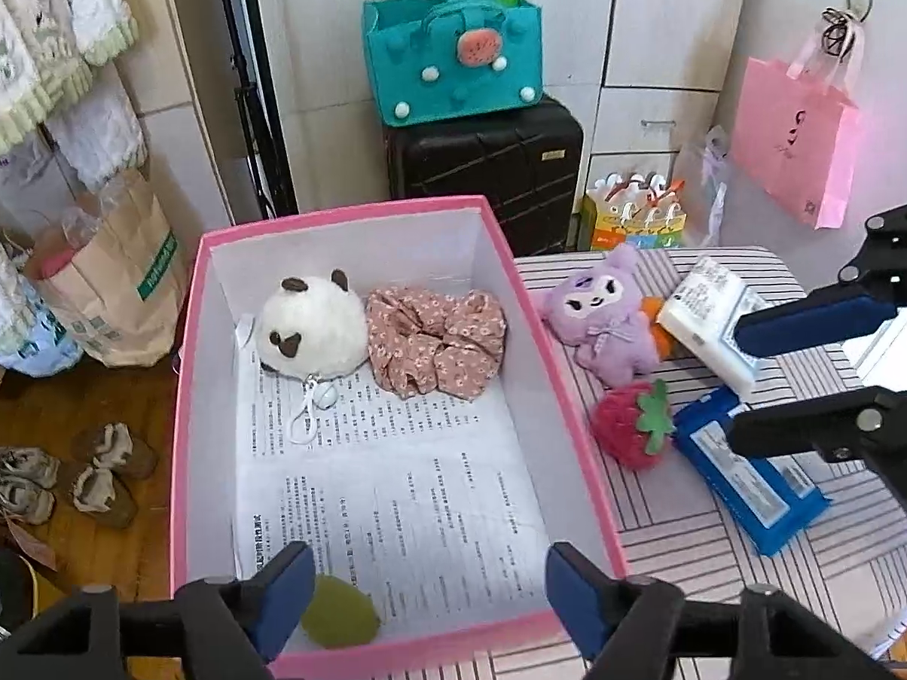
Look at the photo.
Suppose a robot labels objects in order along a horizontal pass, and the red strawberry plush @ (632, 425) gets an earlier label than the white plush @ (309, 330). Did it start at the left or right? Right.
Is the white plush @ (309, 330) closer to the image's left edge than to its right edge? Yes.
If the camera pans right, will the purple plush @ (594, 312) drift toward the middle of the frame? Yes.
To slide the purple plush @ (594, 312) away from the centre of the photo, which side of it should you push on, left or right? Left.
Which of the purple plush @ (594, 312) or the red strawberry plush @ (632, 425) would a wiper moving upward from the image's bottom border reach sooner? The red strawberry plush.
